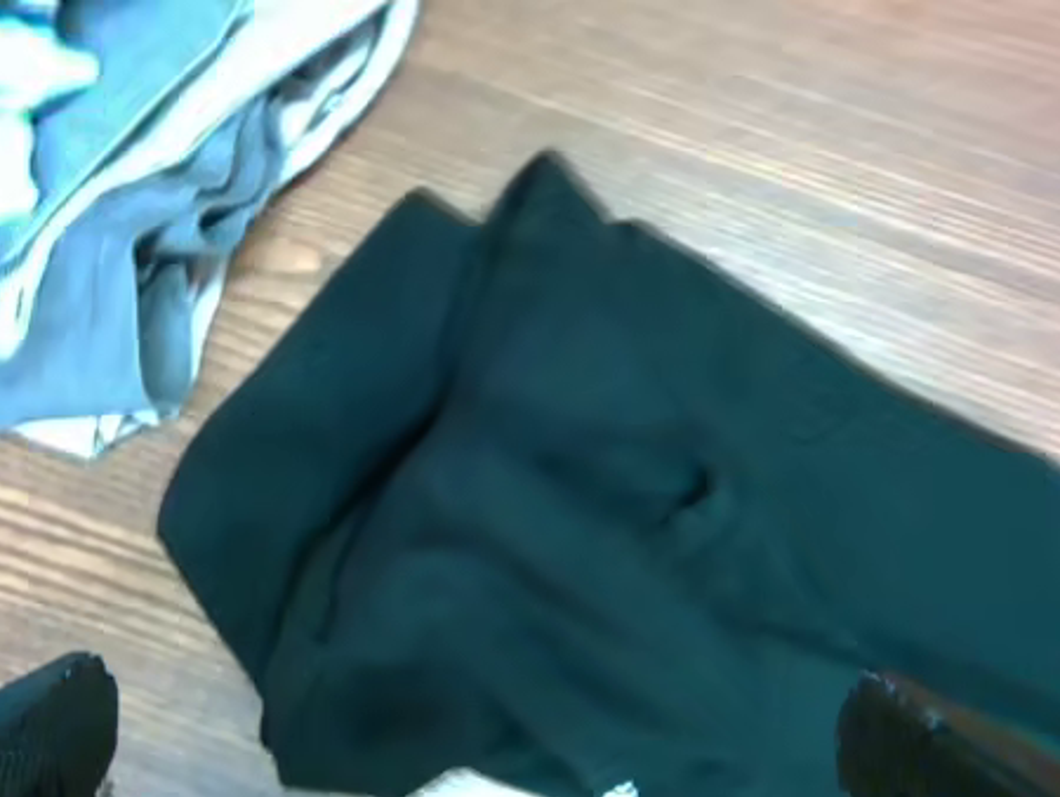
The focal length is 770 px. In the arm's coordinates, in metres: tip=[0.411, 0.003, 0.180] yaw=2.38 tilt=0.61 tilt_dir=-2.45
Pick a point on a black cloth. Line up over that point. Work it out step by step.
Black cloth: at (566, 519)
Spot straight below the gripper: (440, 592)
Error right in the image ~ 0.047 m
Error up in the image ~ 0.027 m
Image right, in the arm's axes = (cos(yaw), sin(yaw)) = (cos(2.38), sin(2.38)) = (-0.724, 0.690)
Image up, in the arm's axes = (-sin(yaw), cos(yaw)) = (-0.690, -0.724)
Move = error right * image right + error up * image up = 0.047 * (-0.724, 0.690) + 0.027 * (-0.690, -0.724) = (-0.053, 0.013) m
New position = tip + move = (0.411, 0.003) + (-0.053, 0.013) = (0.358, 0.016) m
Distance to move = sqrt((-0.053)**2 + 0.013**2) = 0.055 m
Lined up before moving (within 0.02 m)? 0.055 >= 0.02, so no
